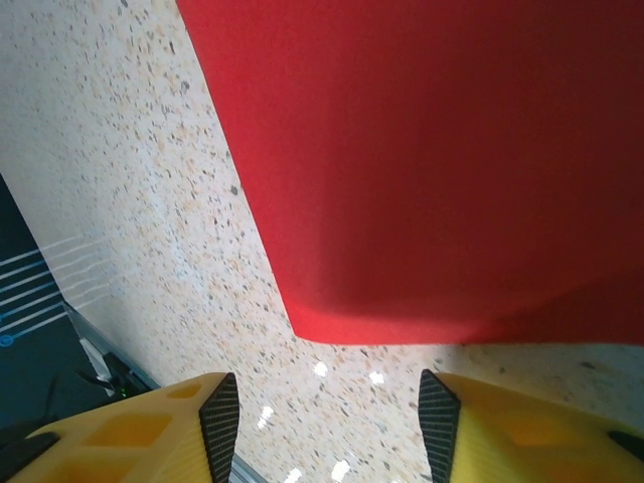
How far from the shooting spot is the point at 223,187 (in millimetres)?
136

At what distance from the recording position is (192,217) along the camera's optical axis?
0.164 metres

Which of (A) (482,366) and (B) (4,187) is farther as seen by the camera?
(B) (4,187)

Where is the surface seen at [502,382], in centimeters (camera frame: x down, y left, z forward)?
(3.1, -4.0, 8.7)

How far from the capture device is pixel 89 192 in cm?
25.8

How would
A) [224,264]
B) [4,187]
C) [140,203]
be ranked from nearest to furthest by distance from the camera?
[224,264] → [140,203] → [4,187]

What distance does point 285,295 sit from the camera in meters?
0.132

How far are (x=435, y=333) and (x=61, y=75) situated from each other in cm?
22.6

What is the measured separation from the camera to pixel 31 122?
0.290 meters

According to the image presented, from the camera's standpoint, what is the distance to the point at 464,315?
8.4 cm

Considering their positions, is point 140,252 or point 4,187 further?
point 4,187

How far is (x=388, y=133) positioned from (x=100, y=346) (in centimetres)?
58.2

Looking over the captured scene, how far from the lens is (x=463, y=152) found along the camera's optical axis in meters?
0.071

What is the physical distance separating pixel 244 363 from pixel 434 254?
135 mm

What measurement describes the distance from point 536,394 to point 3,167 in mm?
613

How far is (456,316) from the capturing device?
3.38 inches

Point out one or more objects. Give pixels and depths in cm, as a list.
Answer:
- paper [433,171]: 7.6 cm

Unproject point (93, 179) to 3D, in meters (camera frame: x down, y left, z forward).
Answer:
(-0.041, 0.142, 0.240)
